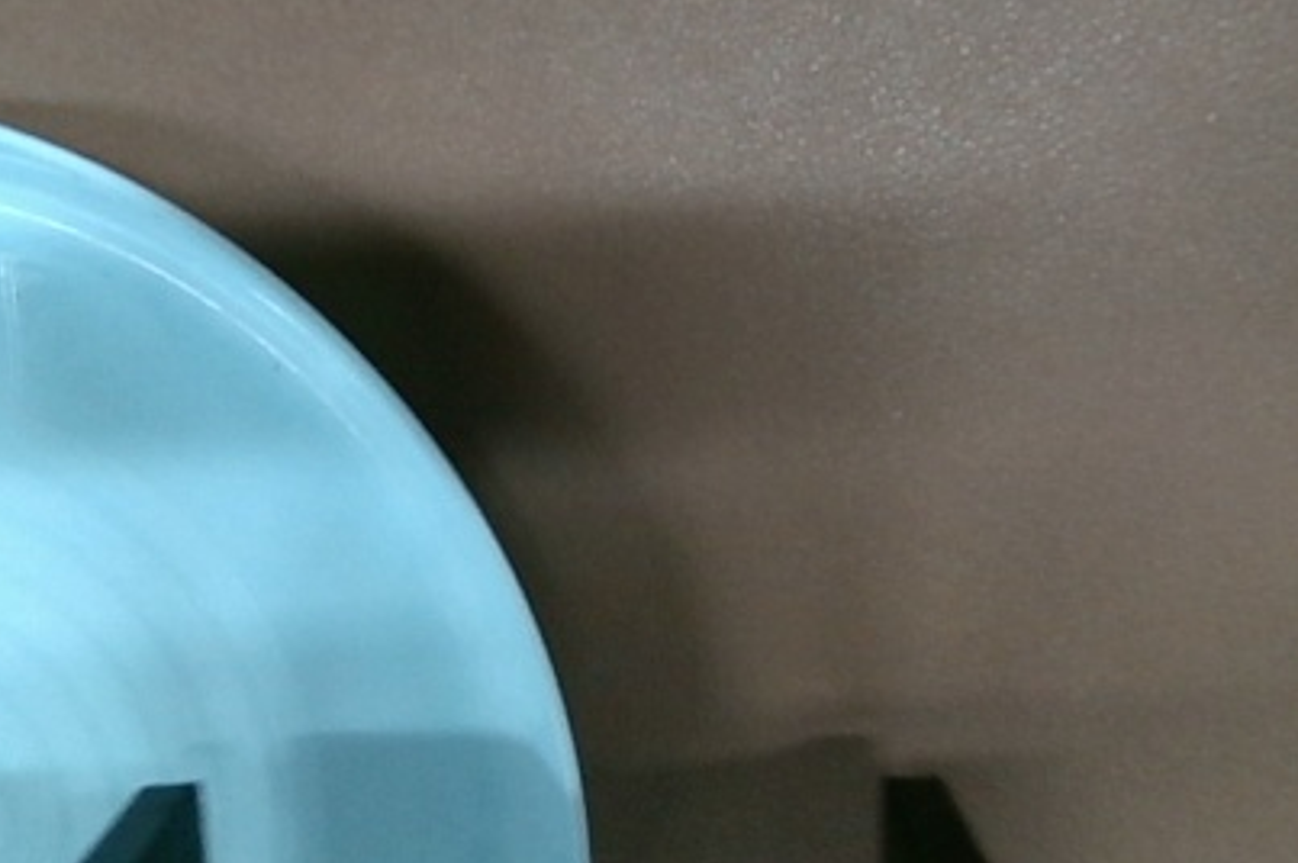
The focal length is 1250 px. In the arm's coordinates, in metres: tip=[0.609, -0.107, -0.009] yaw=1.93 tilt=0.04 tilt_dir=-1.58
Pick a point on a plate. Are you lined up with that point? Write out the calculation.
Plate: at (8, 513)
Where the gripper would land: (544, 812)
Error right in the picture ≈ -0.068 m
Error up in the picture ≈ 0.041 m
Picture right, in the arm's axes = (cos(yaw), sin(yaw)) = (cos(1.93), sin(1.93)) = (-0.352, 0.936)
Picture up, in the arm's axes = (-sin(yaw), cos(yaw)) = (-0.936, -0.352)
Move = error right · picture right + error up · picture up = -0.068 · (-0.352, 0.936) + 0.041 · (-0.936, -0.352) = (-0.014, -0.078) m
Target = tip + move = (0.609, -0.107) + (-0.014, -0.078) = (0.595, -0.185) m
Length of the move = √((-0.014)² + (-0.078)²) = 0.079 m
Lined up (within 0.02 m)? 0.079 ≥ 0.02, so no
